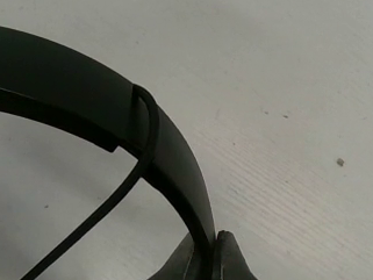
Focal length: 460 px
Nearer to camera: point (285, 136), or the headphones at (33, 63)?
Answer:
the headphones at (33, 63)
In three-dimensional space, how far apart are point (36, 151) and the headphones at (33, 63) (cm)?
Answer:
27.4 cm
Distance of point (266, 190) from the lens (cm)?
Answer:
34.8 cm
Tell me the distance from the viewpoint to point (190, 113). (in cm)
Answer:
35.5 cm
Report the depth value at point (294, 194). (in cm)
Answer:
34.7 cm
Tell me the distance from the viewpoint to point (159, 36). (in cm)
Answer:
36.1 cm
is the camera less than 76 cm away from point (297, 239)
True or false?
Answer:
true
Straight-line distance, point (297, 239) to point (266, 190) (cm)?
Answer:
4.5 cm
